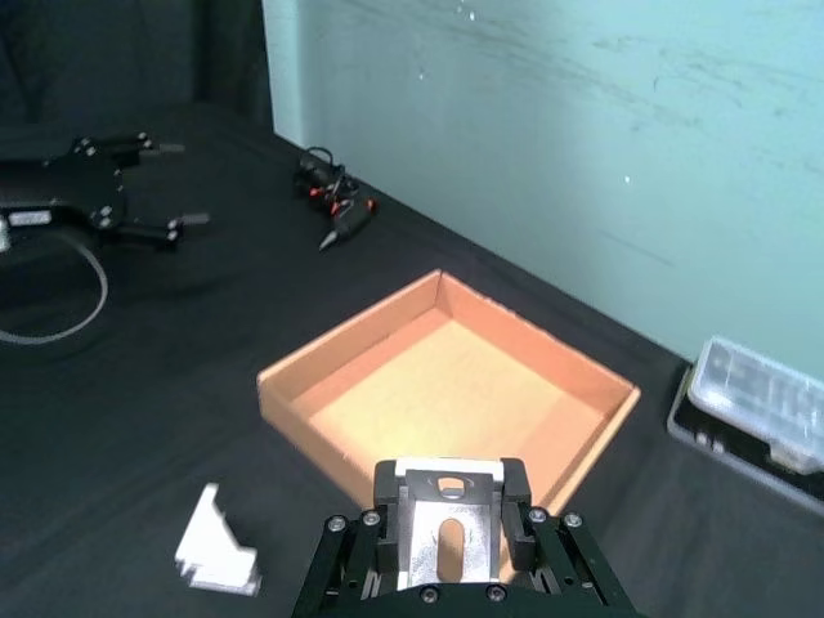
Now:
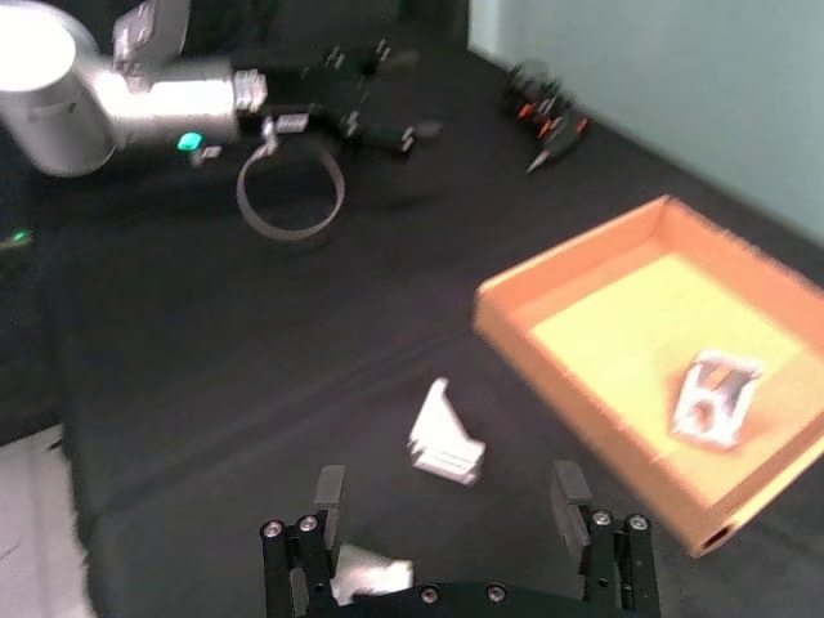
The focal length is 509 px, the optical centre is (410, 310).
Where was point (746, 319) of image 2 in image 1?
[515, 374]
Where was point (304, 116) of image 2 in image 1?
[45, 213]
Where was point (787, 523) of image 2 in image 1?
hidden
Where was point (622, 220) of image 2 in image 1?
[401, 295]
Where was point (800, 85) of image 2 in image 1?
[547, 167]
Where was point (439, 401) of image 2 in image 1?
[209, 510]
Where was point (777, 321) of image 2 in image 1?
[539, 372]
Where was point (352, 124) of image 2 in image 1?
[103, 219]
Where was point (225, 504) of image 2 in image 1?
out of view
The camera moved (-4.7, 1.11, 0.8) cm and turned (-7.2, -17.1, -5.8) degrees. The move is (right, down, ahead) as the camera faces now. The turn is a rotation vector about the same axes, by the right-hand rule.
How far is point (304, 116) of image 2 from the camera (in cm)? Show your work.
Match in image 1: (45, 213)
Lens distortion: small
Corrected for the turn = (45, 213) rotated by (7.2, 17.1, 5.8) degrees = (244, 138)
Shift in x = 244 - 304 = -60 px
Pixels from centre = 244 - 410 = -166 px
Depth = (focal length × move right - pixels from centre × move ahead) / shift = (509 × (-4.7) - (-166) × 0.8) / (-60) = (-2392.3 - (-132.8)) / (-60) = -2259.5 / (-60) = 37.7 cm
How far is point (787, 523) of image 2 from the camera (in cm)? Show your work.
Match in image 1: hidden, so can't triangulate
Depth ≈ 28.5 cm
